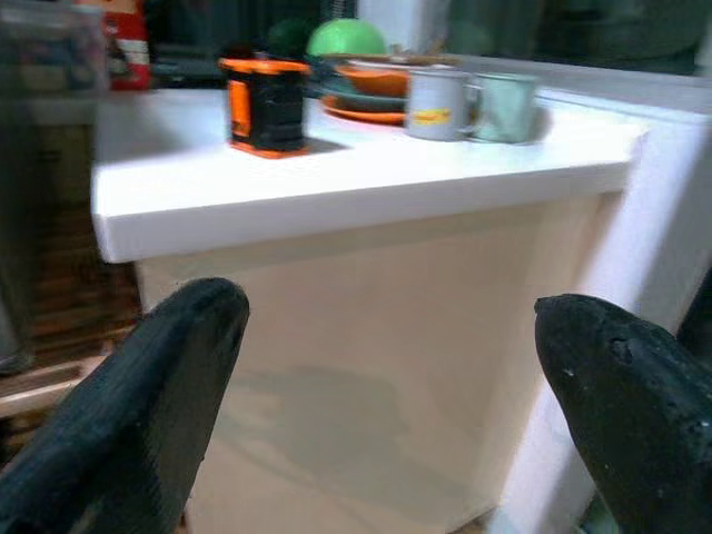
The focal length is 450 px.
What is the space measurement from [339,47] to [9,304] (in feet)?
2.333

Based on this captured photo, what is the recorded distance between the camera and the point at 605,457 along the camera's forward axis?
0.077 meters

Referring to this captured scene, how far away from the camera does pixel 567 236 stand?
59.3 centimetres

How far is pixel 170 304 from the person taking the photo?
79 mm

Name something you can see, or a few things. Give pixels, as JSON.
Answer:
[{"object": "white counter", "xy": [367, 178]}]

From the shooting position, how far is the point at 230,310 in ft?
0.299

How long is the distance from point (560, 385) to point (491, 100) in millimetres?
562

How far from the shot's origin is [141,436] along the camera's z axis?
59 mm

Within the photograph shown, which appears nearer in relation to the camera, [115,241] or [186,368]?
[186,368]

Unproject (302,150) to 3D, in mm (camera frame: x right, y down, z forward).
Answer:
(-56, -118, 474)

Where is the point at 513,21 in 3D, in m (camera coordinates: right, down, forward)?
(0.311, -0.476, 0.879)

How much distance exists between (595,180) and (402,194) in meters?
0.286

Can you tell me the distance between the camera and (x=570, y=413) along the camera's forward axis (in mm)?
86

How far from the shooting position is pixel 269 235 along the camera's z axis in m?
0.368

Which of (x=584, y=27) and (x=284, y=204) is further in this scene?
(x=584, y=27)

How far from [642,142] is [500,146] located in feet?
0.526

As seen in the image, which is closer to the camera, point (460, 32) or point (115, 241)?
point (115, 241)

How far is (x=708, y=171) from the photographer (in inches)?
21.18
